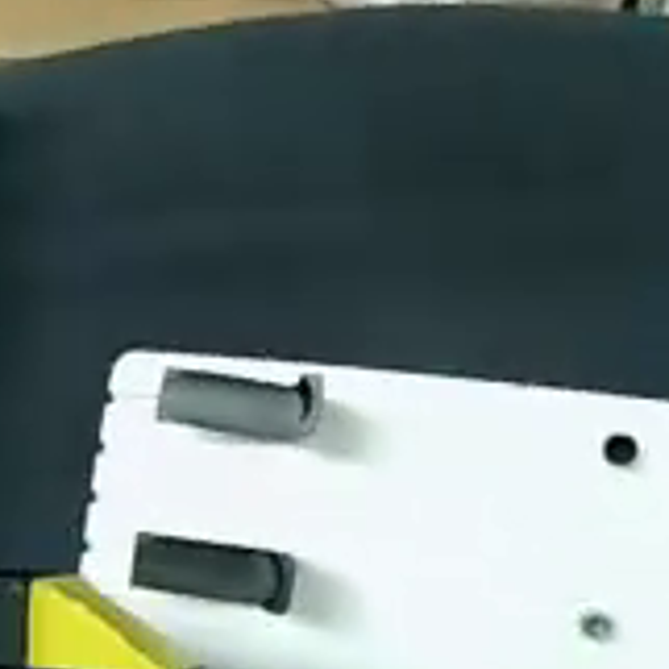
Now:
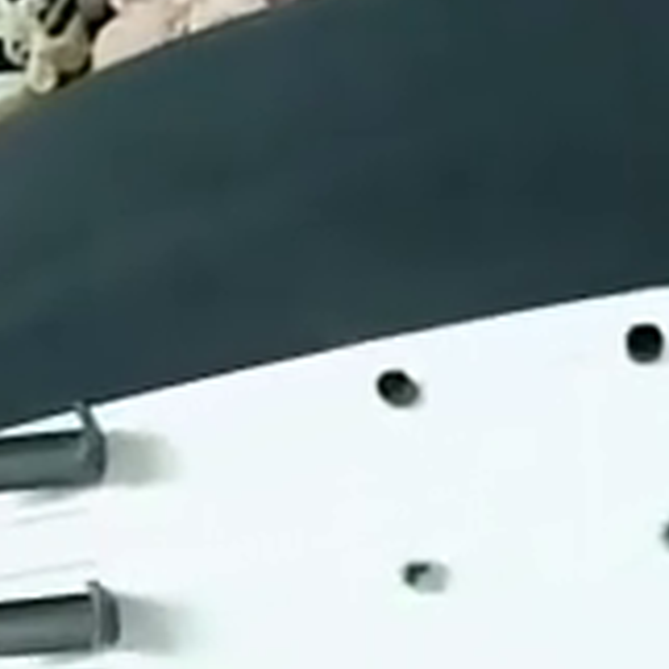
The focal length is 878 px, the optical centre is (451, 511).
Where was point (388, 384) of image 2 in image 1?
[615, 445]
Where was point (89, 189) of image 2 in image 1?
[337, 132]
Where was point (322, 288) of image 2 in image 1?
[563, 322]
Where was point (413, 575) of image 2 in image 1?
[590, 624]
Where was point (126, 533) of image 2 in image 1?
[311, 500]
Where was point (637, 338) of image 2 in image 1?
out of view
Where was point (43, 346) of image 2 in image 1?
[250, 278]
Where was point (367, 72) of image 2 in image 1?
[652, 118]
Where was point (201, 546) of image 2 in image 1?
[388, 535]
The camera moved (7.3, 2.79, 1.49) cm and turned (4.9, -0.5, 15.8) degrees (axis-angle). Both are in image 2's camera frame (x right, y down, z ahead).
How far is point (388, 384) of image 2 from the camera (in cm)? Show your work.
Match in image 1: (615, 445)
Lens distortion: small
With the camera's turn undone = (615, 445) rotated by (-4.9, 0.5, -15.8) degrees = (608, 476)
Disparity in x = 608 − 388 = 220 px
Pixels from centre = 608 − 451 = 157 px
Depth = (focal length × move right − pixels from centre × move ahead) / disparity = (878 × 7.3 − 157 × 1.49) / 220 = (6409.4 − 233.93) / 220 = 6175.47 / 220 = 28.1 cm
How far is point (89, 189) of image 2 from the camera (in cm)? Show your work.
Match in image 1: (337, 132)
Lens distortion: too large to triangulate
Depth ≈ 33.4 cm
